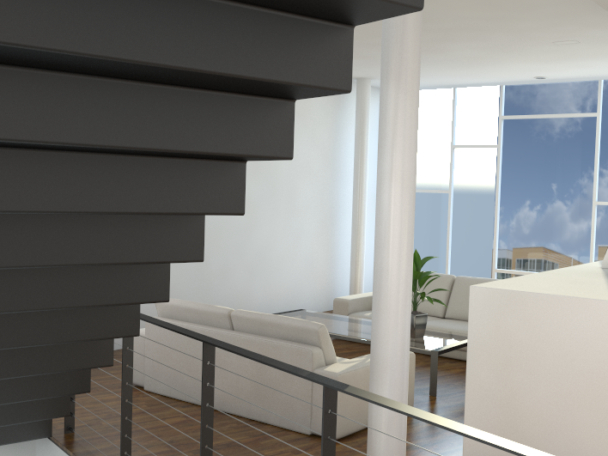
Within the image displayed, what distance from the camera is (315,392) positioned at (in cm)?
384

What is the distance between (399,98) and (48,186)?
133 cm

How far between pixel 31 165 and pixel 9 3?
60 cm

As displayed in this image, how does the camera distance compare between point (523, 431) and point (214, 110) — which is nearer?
point (214, 110)

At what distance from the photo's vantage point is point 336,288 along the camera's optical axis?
26.3 feet

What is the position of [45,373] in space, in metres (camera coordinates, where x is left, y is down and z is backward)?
(1.00, 0.57, -2.99)

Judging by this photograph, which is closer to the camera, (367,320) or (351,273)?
(367,320)

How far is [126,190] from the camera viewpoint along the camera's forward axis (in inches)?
82.8

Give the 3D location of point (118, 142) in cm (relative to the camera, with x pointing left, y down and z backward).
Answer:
(44, -20, -182)

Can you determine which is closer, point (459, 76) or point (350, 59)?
point (350, 59)

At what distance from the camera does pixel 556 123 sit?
24.8 feet

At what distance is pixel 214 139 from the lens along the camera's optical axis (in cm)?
197

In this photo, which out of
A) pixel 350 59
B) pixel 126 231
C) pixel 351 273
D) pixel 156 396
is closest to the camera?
pixel 350 59

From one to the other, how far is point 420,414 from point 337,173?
6.16 metres

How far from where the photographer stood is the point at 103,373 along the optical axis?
16.5ft

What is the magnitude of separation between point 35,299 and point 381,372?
1244 millimetres

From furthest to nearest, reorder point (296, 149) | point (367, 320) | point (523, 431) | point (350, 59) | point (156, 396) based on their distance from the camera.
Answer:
point (296, 149) → point (367, 320) → point (156, 396) → point (523, 431) → point (350, 59)

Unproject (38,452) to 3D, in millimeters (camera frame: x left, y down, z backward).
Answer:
(1356, 1144, -3934)

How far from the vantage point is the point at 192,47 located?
65.0 inches

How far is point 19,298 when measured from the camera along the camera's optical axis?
243cm

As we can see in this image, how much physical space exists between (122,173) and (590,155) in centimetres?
625

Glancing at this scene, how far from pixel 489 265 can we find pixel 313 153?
7.41 feet

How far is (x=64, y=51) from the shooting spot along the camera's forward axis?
4.90 feet
